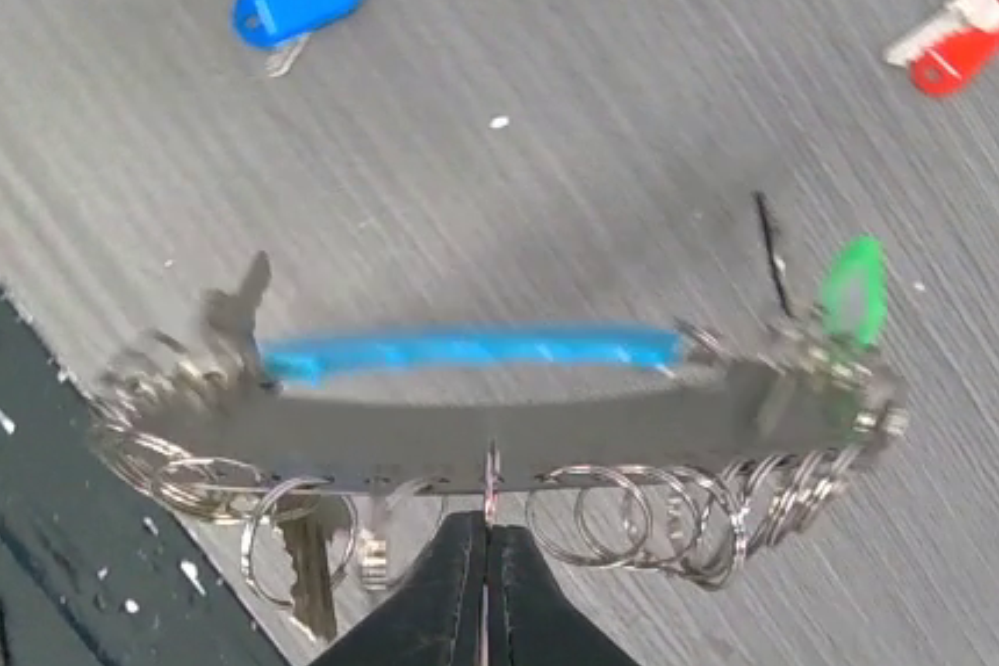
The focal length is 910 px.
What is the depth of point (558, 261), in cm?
34.3
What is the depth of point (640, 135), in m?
0.337
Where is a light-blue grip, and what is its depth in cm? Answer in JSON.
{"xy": [442, 346], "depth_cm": 34.5}
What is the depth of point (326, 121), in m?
0.333
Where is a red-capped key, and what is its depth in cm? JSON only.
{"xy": [953, 45], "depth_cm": 33.0}
